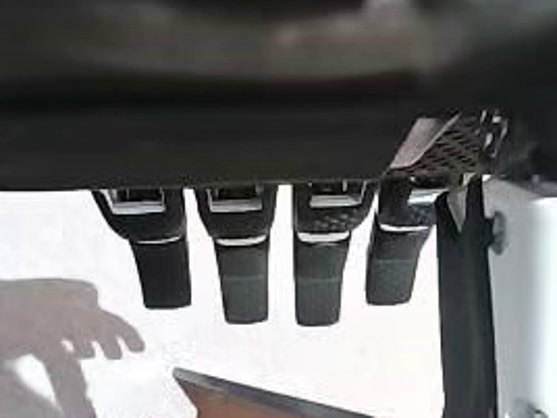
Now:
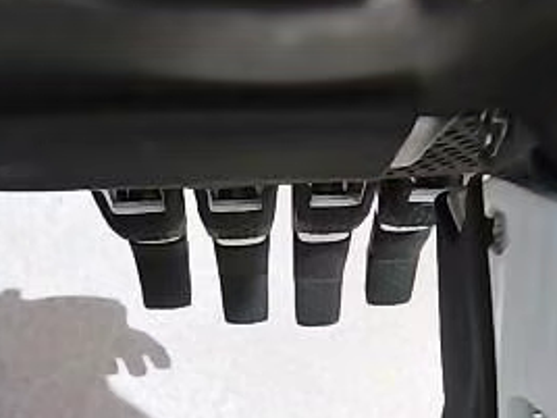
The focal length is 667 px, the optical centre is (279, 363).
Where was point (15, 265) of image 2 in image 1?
out of view
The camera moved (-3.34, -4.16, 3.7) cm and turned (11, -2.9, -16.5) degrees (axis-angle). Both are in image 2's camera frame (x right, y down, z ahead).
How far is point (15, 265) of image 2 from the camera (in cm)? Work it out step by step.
Match in image 1: out of view, so can't triangulate
Depth by eye: about 44.4 cm
